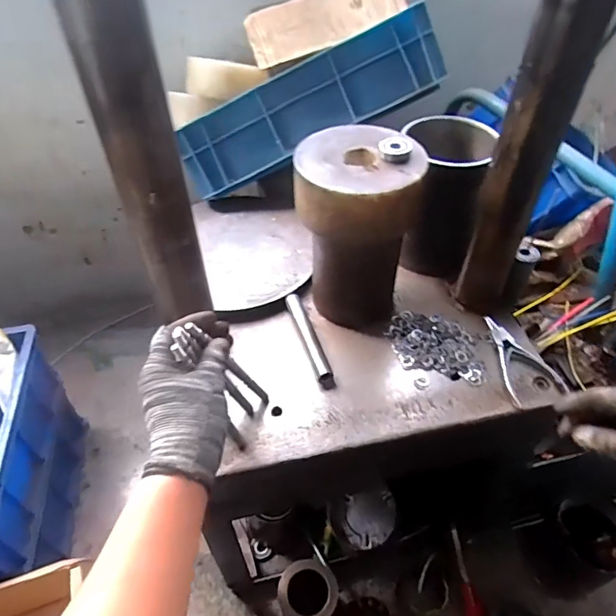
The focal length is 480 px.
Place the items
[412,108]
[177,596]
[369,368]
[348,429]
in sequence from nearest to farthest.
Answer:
[177,596], [348,429], [369,368], [412,108]

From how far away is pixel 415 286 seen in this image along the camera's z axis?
701 mm

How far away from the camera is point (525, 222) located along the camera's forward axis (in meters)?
0.592

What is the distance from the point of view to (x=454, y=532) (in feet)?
2.772

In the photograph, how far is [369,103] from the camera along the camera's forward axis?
0.751m

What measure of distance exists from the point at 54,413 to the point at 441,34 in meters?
1.223

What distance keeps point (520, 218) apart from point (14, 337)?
0.821 m

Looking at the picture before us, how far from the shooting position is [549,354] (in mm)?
731

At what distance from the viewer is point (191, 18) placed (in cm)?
85.5

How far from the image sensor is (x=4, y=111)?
961 millimetres

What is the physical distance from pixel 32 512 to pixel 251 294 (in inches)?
19.92

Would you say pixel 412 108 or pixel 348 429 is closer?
pixel 348 429

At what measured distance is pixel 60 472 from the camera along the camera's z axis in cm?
93.1

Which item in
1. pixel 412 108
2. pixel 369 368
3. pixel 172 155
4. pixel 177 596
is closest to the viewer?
pixel 177 596

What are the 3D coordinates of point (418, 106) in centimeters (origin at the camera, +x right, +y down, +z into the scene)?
(29.0, -52.8, 126.7)

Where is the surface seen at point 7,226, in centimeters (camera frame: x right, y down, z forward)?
(-67.3, -18.3, 108.2)

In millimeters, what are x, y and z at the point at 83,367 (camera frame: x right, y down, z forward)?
(-537, 142, 1155)

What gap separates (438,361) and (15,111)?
0.954 metres

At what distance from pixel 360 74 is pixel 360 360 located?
438mm

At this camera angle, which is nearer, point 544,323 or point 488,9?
point 544,323

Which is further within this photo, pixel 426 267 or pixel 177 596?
pixel 426 267

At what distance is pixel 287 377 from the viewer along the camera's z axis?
60.9 cm

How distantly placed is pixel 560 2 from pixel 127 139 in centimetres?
39.5
